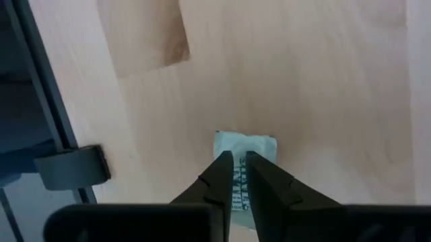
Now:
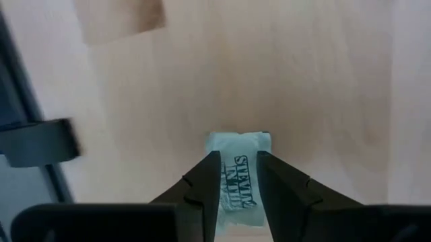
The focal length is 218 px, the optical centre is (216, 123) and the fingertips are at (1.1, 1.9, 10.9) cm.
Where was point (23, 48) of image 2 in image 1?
[60, 80]
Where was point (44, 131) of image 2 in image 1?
[78, 157]
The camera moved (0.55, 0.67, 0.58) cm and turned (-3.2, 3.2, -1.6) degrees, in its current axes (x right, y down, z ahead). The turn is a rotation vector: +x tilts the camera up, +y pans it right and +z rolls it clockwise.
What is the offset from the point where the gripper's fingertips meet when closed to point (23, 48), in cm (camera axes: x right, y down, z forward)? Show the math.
In image 1: (60, 80)
Lens distortion: small
With the camera's turn undone = (60, 80) rotated by (3.2, -3.2, 1.6) degrees = (40, 60)
Disparity in x = 40 - 23 = 17 px
Pixels from centre = 40 - 216 = -176 px
Depth = (focal length × move right - pixels from centre × move ahead) / disparity = (218 × 0.55 - (-176) × 0.58) / 17 = (119.9 - (-102.08)) / 17 = 221.98 / 17 = 13.1 cm
Right of the camera ≈ -11.8 cm
Down from the camera ≈ -4.6 cm
Offset = (right, down, depth) - fingertips = (-11.8, -4.6, 13.1) - (1.1, 1.9, 10.9) = (-12.9, -6.5, 2.2) cm
Would the fingertips close on that exact spot? no
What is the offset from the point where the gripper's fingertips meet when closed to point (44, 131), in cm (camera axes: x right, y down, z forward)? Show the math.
In image 1: (78, 157)
Lens distortion: small
With the camera's turn undone = (78, 157) rotated by (3.2, -3.2, 1.6) degrees = (61, 142)
Disparity in x = 61 - 44 = 17 px
Pixels from centre = 61 - 216 = -155 px
Depth = (focal length × move right - pixels from centre × move ahead) / disparity = (218 × 0.55 - (-155) × 0.58) / 17 = (119.9 - (-89.9)) / 17 = 209.8 / 17 = 12.3 cm
Right of the camera = (x - centre x) × depth / focal length = (44 - 216) × 12.3 / 218 = -9.7 cm
Down from the camera = (y - centre y) × depth / focal length = (131 - 123) × 12.3 / 218 = 0.5 cm
Offset = (right, down, depth) - fingertips = (-9.7, 0.5, 12.3) - (1.1, 1.9, 10.9) = (-10.8, -1.4, 1.4) cm
Would the fingertips close on that exact spot? no
